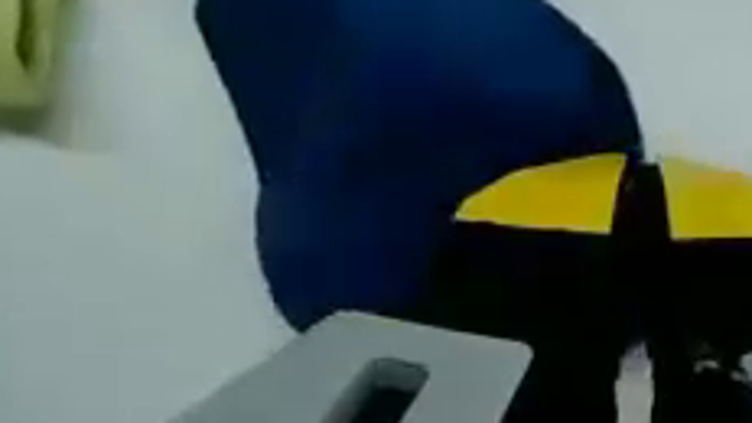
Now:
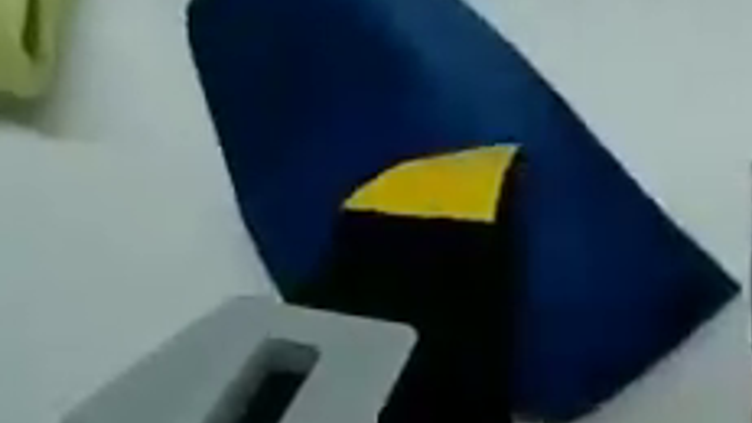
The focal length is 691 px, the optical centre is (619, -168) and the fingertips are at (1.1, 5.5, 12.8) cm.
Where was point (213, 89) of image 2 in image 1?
[233, 84]
